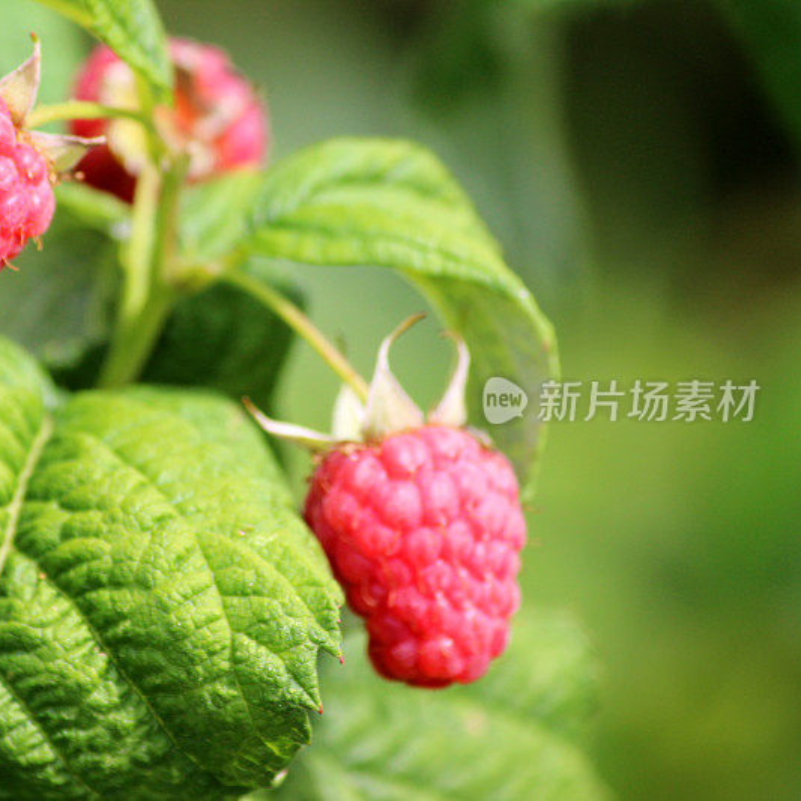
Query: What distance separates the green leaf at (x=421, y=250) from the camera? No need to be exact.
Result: 16 cm from the camera.
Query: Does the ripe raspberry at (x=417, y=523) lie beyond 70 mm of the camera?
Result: yes
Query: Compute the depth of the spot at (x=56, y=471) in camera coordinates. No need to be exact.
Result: 16 cm.
